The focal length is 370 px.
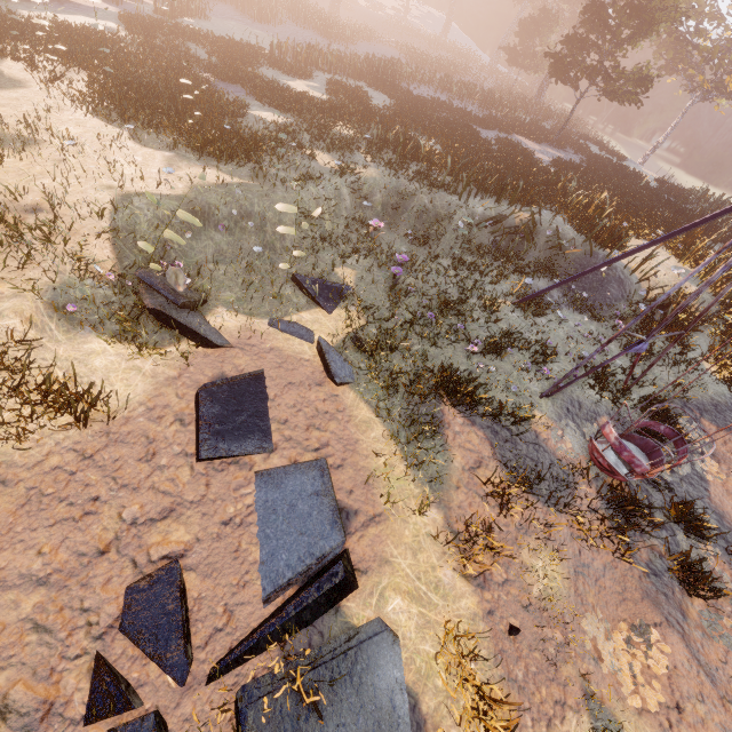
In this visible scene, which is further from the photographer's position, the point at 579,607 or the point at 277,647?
the point at 579,607

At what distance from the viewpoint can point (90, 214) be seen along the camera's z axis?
278 inches

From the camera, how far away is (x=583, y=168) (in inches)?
869

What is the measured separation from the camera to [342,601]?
4605 mm

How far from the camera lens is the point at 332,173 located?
451 inches

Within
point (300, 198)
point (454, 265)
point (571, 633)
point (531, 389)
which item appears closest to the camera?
point (571, 633)

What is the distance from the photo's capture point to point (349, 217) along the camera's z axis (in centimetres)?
1183

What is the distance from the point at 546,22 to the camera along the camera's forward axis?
38031 millimetres

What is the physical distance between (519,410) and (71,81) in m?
15.4

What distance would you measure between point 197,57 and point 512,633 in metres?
24.0

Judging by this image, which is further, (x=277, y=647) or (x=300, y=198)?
(x=300, y=198)

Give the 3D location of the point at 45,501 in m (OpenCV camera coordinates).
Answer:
(-3.93, 1.66, 4.48)

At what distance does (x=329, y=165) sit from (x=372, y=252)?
3.57 m

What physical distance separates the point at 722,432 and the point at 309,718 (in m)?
11.3

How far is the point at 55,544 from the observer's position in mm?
4152

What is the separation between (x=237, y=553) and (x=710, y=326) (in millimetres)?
16481

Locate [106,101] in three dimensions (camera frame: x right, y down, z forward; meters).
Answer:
(-7.00, -7.15, 9.88)

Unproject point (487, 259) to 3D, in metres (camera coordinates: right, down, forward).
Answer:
(4.28, -3.76, 12.87)

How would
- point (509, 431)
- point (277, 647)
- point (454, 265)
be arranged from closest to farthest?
1. point (277, 647)
2. point (509, 431)
3. point (454, 265)

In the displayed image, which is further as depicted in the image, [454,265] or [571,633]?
[454,265]

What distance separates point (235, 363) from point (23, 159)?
679 centimetres

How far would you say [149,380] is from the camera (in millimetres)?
5992

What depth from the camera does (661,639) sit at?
18.2 ft
